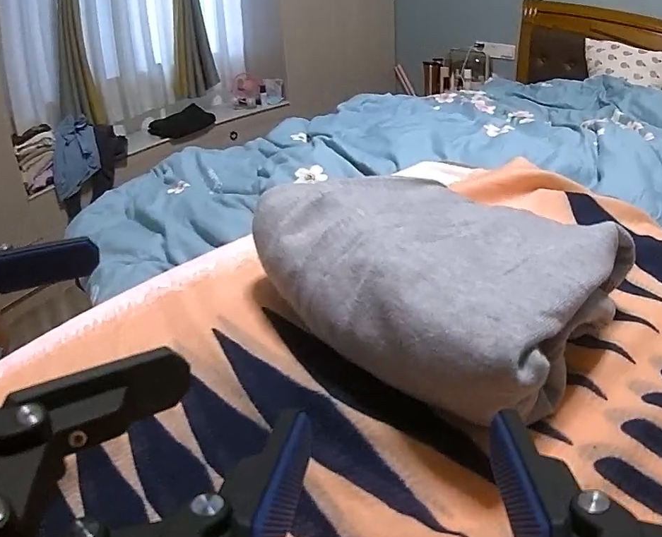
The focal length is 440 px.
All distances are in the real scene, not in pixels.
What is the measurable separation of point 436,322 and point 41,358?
301 mm

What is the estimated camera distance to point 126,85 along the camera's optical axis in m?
2.004

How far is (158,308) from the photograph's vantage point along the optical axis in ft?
1.032

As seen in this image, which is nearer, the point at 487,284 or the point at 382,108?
the point at 487,284

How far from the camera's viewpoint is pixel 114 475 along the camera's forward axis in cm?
18.9

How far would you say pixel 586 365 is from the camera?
0.204m

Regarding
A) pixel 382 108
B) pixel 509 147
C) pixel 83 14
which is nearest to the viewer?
pixel 509 147

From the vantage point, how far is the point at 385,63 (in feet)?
8.329

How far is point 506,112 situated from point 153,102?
72.99 inches

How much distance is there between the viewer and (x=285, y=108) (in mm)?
2275

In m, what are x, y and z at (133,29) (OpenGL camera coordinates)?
(-1.084, 1.273, -1.880)

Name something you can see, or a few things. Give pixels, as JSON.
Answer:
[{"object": "window ledge", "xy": [148, 140]}]

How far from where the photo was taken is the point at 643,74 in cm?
123.8

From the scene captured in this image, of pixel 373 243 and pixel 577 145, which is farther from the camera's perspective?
pixel 577 145

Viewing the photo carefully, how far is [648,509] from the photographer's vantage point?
0.127 metres

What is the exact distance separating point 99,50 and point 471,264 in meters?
2.372

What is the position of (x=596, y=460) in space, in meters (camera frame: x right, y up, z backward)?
(0.118, -0.086, -0.155)

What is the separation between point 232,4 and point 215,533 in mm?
2685
